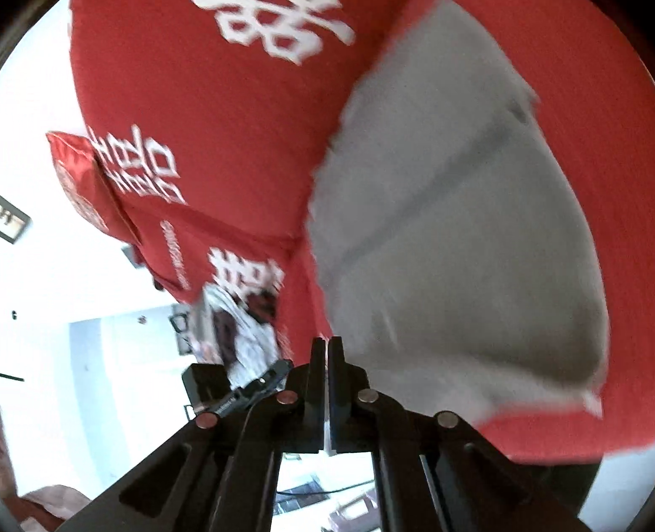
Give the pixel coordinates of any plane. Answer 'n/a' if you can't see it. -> n/a
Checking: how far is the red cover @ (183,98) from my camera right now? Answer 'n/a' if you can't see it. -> 298 mm.
